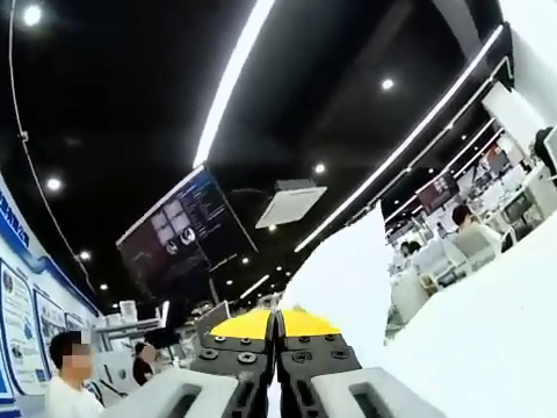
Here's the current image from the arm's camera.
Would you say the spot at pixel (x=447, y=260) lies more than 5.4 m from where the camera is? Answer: No
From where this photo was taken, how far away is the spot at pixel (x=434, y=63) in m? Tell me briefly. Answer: The camera is 2.64 m from the spot at pixel (x=434, y=63).
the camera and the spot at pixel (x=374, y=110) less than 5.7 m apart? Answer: Yes
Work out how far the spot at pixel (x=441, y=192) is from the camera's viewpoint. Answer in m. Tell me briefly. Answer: That's 2.54 m.
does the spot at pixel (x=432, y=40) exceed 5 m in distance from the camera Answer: No
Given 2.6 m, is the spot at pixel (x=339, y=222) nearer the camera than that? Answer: No
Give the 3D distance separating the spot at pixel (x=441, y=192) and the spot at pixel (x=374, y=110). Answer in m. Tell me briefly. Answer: The distance is about 1.52 m.
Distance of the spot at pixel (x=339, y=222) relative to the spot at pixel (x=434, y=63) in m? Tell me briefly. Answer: I'd say 3.96 m.
